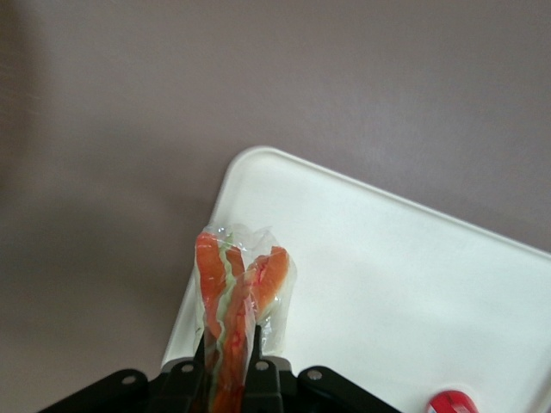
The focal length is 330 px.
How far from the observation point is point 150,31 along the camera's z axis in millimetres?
289

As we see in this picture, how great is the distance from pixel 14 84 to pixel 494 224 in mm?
462

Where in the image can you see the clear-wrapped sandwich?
(231, 293)

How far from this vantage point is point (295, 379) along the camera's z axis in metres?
0.115

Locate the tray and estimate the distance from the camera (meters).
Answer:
(405, 285), 0.326 meters

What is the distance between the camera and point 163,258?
326 millimetres

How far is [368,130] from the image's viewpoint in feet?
0.992

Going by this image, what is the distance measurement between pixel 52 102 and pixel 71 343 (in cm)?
23.9

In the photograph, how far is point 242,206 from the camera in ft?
1.024

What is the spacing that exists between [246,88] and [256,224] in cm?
12.4

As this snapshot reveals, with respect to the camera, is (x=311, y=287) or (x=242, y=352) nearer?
(x=242, y=352)

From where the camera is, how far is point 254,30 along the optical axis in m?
0.289

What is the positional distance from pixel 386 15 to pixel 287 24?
85 mm

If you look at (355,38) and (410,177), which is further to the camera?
(410,177)

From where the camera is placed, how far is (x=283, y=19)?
0.941 ft

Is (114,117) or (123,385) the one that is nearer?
(123,385)

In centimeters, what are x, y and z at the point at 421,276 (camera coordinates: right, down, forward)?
(14.0, 6.4, 32.4)

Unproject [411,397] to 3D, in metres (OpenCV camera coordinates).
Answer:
(0.140, 0.194, 0.346)

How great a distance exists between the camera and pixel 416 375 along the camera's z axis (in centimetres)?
34.2
